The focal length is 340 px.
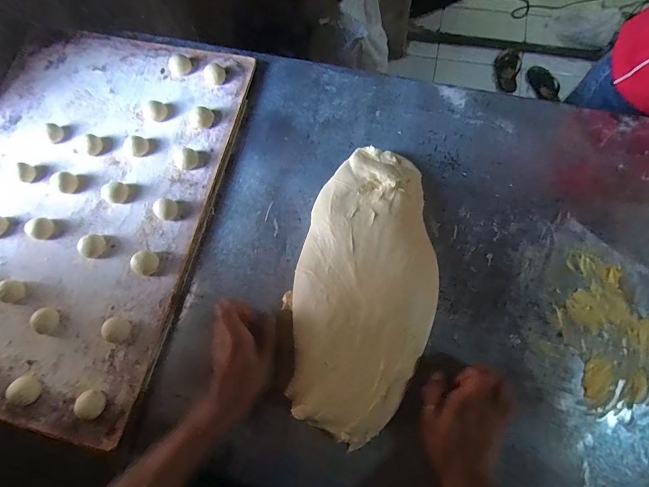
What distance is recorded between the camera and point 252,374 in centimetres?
41.5

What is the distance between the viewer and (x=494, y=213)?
19.45 inches

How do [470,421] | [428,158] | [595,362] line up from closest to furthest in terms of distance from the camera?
[470,421], [595,362], [428,158]

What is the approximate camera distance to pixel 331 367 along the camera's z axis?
0.416 metres

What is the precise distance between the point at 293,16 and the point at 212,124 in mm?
1151

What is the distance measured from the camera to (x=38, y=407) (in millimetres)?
442

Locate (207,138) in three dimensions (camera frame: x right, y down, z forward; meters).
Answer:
(-0.184, -0.165, 0.538)

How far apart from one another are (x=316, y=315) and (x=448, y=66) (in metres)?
1.760

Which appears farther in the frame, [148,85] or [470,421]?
[148,85]

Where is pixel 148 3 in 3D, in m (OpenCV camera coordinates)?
(-0.549, -0.746, 1.065)

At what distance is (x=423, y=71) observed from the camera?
5.566 feet

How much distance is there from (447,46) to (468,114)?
157.7 centimetres

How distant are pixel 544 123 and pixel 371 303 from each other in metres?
0.403

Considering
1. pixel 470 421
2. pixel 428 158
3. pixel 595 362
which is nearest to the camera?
pixel 470 421

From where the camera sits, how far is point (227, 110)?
21.69 inches

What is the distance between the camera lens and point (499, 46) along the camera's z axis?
1.768 metres

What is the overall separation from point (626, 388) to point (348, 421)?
0.344 m

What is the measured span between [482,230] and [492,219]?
21 mm

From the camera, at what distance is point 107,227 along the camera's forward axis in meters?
0.505

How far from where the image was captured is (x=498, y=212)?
19.45 inches

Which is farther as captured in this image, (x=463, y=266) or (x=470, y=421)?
(x=463, y=266)

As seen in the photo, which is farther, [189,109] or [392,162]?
[189,109]

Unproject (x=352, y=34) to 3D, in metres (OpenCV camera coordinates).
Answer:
(0.089, -0.671, 1.098)
